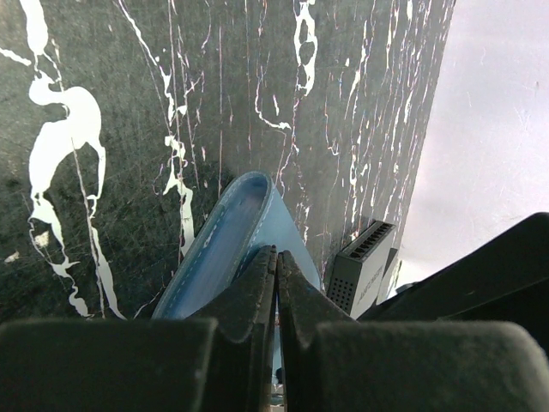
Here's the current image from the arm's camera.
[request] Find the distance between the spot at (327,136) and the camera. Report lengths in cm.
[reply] Seen from the camera, the spot at (327,136) lies at a depth of 23.7 cm.
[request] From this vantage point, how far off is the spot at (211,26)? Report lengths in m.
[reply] The z-distance from the camera to the spot at (211,26) is 0.119 m.
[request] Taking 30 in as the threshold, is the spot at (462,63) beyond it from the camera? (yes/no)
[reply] no
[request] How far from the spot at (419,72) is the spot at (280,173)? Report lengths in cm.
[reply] A straight line from the spot at (280,173) to the spot at (419,72) would be 36.4 cm long.
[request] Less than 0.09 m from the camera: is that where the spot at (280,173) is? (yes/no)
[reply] no
